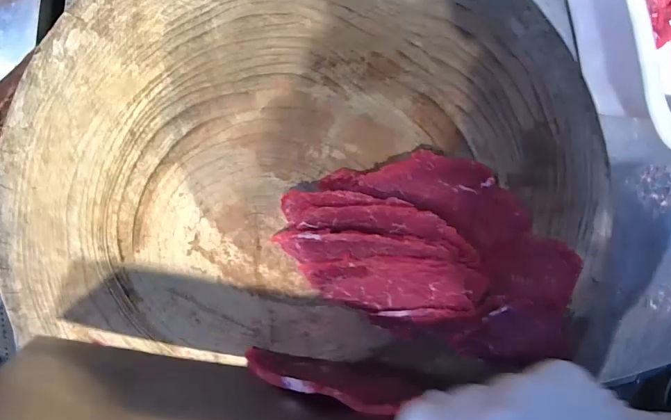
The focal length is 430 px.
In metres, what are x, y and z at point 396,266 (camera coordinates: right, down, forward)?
(0.031, 0.028, 0.212)

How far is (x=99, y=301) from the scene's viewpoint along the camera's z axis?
213 mm

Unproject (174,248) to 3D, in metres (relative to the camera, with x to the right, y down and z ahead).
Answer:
(-0.087, 0.021, 0.218)

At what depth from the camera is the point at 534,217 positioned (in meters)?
0.256

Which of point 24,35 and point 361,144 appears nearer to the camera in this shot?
point 361,144

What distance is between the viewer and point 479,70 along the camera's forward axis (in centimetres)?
23.8

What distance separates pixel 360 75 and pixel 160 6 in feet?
0.383

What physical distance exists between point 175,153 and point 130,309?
0.093 meters

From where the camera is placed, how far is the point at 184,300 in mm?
223

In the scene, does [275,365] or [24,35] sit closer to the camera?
[275,365]

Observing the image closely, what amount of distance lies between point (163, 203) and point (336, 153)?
3.82 inches

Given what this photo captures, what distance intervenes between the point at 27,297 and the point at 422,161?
242 millimetres

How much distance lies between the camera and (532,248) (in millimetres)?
251

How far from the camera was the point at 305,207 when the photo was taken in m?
0.215

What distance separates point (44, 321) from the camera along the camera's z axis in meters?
0.206

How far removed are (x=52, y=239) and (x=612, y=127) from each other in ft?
1.665

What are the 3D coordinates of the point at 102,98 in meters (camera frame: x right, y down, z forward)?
(-0.124, -0.062, 0.200)

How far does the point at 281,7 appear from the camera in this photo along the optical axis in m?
0.213

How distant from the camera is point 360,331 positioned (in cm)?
24.2

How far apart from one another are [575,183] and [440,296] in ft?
0.424
